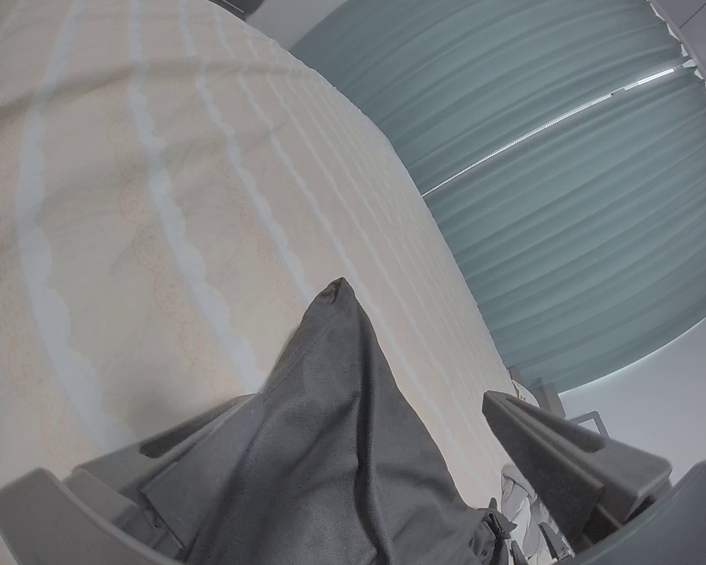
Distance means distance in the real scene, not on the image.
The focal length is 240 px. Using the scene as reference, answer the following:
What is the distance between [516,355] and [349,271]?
164.1 cm

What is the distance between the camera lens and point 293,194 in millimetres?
229

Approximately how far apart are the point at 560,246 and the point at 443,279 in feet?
3.416

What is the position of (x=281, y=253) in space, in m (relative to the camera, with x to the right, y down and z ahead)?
(-0.056, -0.023, 0.184)

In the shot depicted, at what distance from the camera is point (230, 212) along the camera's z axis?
157 mm

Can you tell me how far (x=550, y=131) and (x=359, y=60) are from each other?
1.285 metres

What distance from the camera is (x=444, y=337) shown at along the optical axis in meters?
0.423

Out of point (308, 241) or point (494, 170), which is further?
point (494, 170)

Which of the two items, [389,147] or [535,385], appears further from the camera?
[535,385]

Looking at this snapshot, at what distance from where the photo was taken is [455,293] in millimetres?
705

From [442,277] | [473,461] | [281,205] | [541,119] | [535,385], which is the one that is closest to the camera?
[281,205]

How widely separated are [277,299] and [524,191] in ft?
4.828

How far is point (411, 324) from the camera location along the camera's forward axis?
320 millimetres

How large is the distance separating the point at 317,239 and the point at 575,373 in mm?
1964

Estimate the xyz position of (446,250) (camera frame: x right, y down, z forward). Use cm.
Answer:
(38.2, -13.1, 93.6)

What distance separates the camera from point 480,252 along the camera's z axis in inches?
51.33

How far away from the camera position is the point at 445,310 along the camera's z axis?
0.513 meters

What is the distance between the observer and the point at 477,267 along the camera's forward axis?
133.4cm

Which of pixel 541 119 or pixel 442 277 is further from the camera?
pixel 541 119

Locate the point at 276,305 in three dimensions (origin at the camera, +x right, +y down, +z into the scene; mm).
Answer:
(-52, 16, 160)

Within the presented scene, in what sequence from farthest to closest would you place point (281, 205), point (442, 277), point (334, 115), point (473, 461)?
point (442, 277) → point (334, 115) → point (473, 461) → point (281, 205)

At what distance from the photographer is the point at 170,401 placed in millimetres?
86

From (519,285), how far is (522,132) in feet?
2.951
